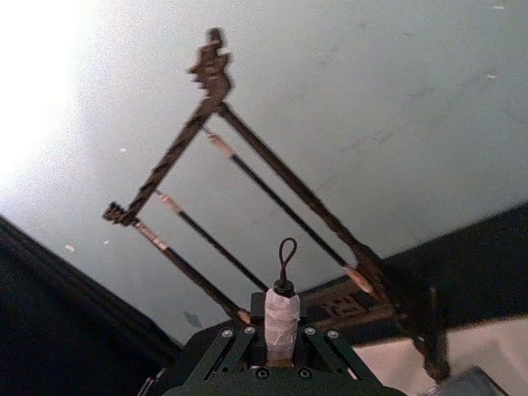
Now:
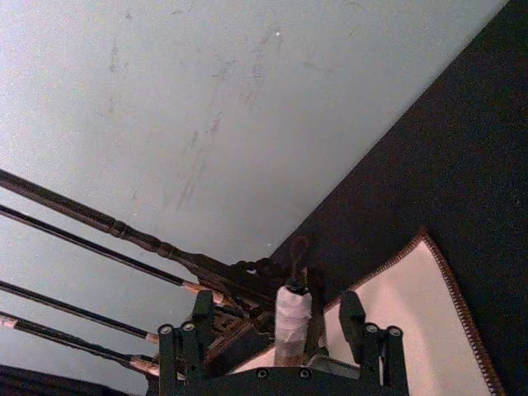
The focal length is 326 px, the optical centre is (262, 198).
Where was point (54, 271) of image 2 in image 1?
[170, 212]
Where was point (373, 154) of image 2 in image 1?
out of view
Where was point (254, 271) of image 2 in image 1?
[400, 276]
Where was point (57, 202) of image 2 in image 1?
[280, 168]
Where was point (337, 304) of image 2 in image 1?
[466, 330]
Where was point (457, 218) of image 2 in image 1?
out of view
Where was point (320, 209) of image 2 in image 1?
[447, 239]
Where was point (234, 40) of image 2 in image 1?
[446, 71]
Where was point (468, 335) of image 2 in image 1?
out of view
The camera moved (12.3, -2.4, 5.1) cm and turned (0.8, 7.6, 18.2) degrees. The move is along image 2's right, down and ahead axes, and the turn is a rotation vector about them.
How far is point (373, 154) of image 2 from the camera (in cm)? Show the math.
In image 1: out of view, so can't triangulate
Depth by eye ≈ 35.7 cm
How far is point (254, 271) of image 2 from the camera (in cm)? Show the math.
In image 1: (400, 276)
Lens distortion: small
With the camera's turn undone = (400, 276) rotated by (-0.8, -7.6, -18.2) degrees = (369, 239)
Disparity in x = 369 - 254 = 115 px
Pixels from centre = 369 - 262 = 107 px
Depth = (focal length × move right - pixels from centre × move ahead) / disparity = (326 × 12.3 - 107 × 5.1) / 115 = (4009.8 - 545.7) / 115 = 3464.1 / 115 = 30.1 cm
